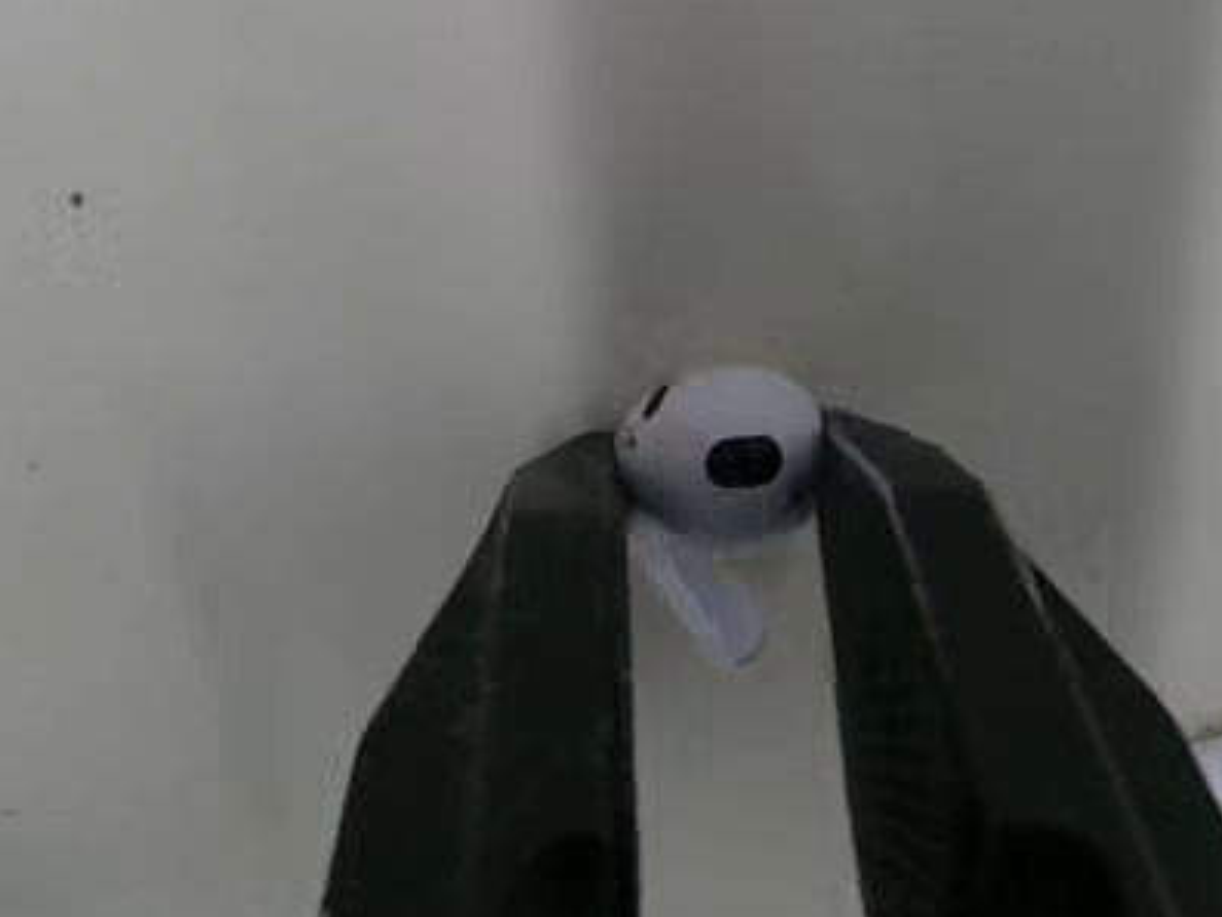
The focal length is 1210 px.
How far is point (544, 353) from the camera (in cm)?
9.6
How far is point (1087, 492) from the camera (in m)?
0.11
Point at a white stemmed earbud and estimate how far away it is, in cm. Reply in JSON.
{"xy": [720, 446], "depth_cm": 9.3}
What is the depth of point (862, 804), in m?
0.08
